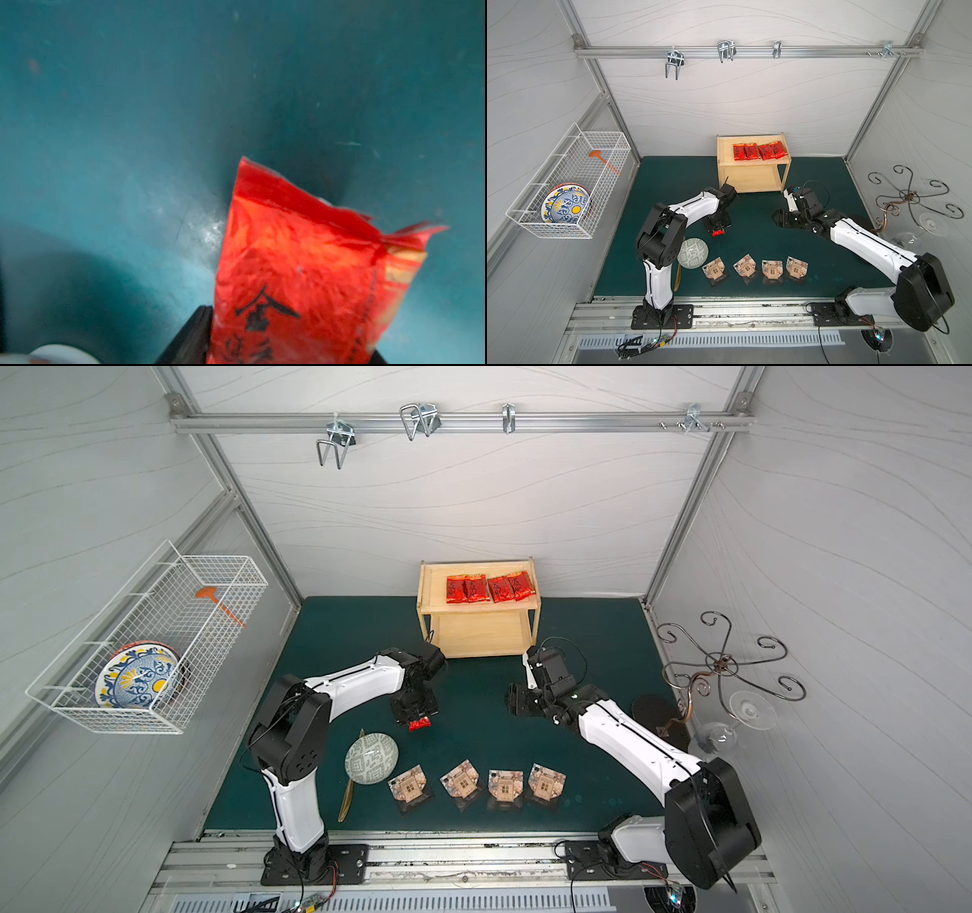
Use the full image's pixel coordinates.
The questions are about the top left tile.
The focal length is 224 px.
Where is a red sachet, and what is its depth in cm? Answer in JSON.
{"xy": [301, 288], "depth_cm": 6.4}
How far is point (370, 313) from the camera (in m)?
0.062
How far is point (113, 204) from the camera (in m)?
0.100
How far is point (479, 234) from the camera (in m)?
0.098
